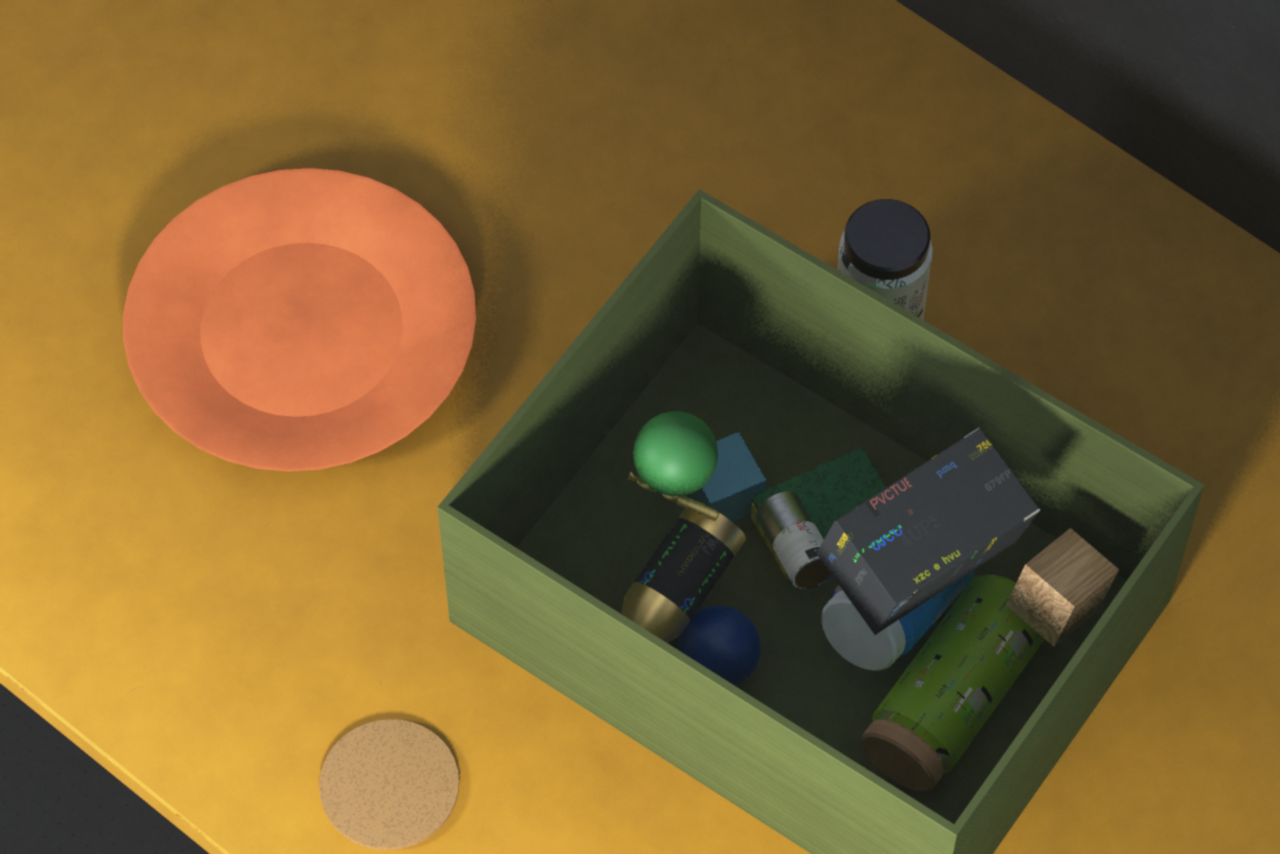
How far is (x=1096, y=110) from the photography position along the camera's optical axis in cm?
263.4

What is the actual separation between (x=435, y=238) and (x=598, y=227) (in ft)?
0.400

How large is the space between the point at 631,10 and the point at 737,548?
50.8 cm

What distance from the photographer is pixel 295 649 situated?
2.447 meters

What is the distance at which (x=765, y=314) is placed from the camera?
2.497m

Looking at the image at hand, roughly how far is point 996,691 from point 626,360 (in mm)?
347

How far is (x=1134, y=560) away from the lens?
2.442 meters

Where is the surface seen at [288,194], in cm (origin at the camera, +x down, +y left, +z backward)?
(-17.1, 25.8, -261.0)

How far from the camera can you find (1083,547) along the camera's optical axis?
93.29 inches

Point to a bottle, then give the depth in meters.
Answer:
[681,573], 2.383 meters

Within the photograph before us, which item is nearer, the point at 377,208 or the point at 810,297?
the point at 810,297

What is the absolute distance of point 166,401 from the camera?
8.275 ft

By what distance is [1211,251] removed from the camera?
8.545 ft

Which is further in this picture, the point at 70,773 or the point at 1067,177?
the point at 70,773

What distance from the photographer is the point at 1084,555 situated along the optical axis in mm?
2365

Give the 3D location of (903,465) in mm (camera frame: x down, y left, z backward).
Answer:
(27, -186, -2514)

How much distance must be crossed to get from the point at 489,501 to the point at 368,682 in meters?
0.162

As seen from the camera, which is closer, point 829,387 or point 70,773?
point 829,387
